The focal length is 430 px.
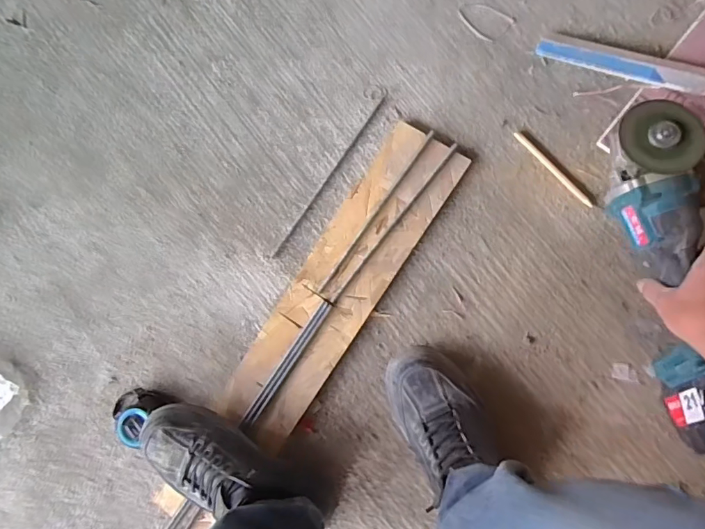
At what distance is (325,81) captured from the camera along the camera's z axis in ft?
1.990

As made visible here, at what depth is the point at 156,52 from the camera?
0.622 meters

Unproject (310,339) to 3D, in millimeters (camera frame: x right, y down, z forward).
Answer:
(-58, 100, 573)

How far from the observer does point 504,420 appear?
0.570 m

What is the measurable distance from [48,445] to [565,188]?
81.7cm

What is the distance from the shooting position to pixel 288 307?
0.578m

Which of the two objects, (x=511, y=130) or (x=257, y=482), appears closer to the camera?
(x=257, y=482)

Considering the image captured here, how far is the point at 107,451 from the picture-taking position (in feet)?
1.966

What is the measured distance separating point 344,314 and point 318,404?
128mm

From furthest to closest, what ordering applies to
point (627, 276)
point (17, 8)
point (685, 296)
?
1. point (17, 8)
2. point (627, 276)
3. point (685, 296)

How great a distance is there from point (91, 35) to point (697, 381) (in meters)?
0.904

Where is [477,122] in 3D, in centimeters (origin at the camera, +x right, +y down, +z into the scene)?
(16.3, -18.8, 59.0)

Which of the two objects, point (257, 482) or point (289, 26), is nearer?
point (257, 482)

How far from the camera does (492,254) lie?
585mm

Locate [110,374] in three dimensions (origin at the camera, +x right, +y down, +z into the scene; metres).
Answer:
(-0.359, 0.163, 0.608)

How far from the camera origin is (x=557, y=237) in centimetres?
58.1

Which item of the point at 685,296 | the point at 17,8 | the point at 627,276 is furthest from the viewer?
the point at 17,8

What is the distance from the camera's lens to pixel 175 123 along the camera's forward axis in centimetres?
61.5

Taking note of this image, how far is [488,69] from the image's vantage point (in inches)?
23.37

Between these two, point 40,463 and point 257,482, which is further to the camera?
point 40,463

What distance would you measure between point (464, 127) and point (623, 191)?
20.0 cm

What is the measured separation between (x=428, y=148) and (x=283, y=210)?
21.1cm

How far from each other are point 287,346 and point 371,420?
14.8 centimetres
